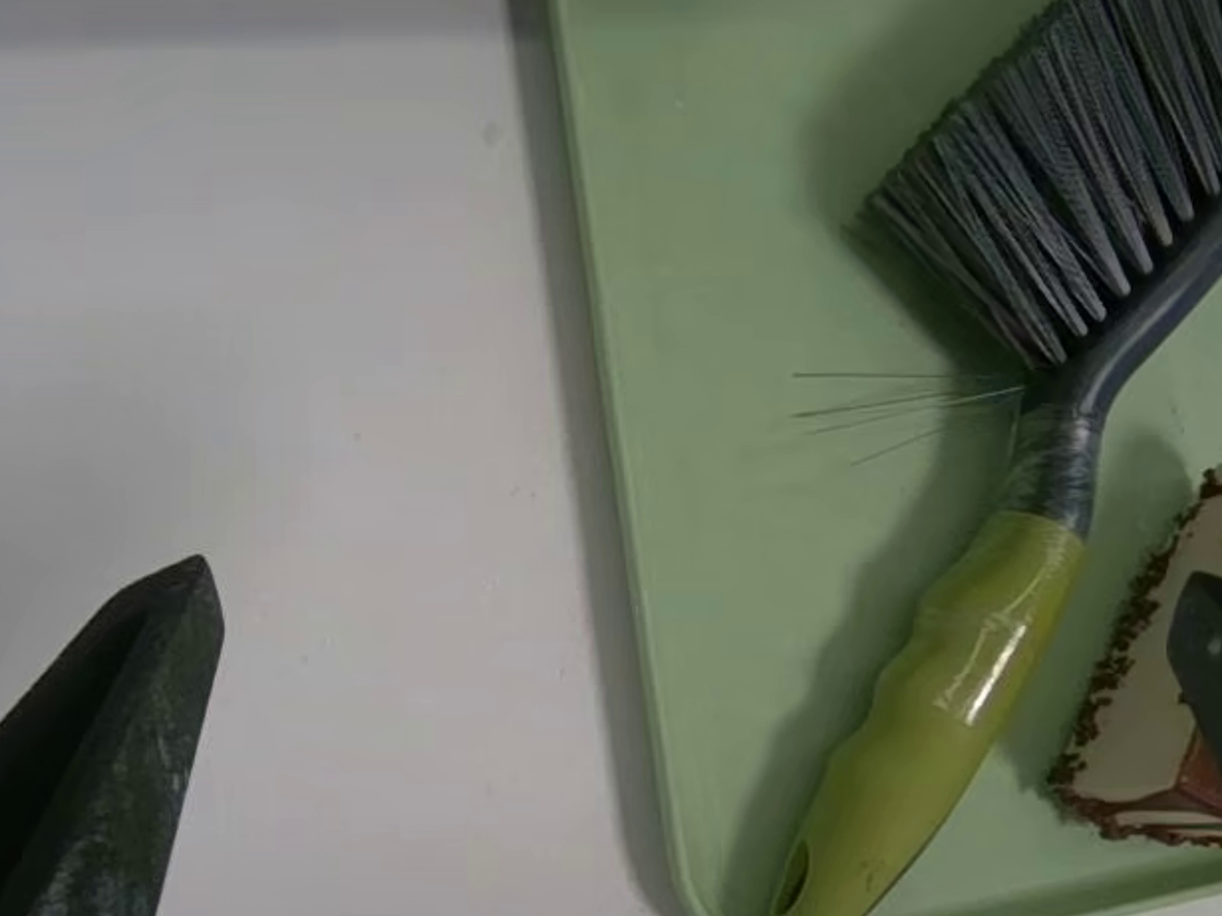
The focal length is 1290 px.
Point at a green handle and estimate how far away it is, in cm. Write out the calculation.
Pixel: (899, 773)
Endpoints: (868, 715), (972, 774)
Size in the image = √((972 - 868)² + (774 - 715)²) = 120 px
Actual size ≈ 2.6 cm
Depth = focal length × actual size / size in the image = 1290 × 2.6 / 120 = 27.9 cm
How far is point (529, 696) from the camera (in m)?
0.29
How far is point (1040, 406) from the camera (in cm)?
29.9
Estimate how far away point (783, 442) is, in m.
0.30
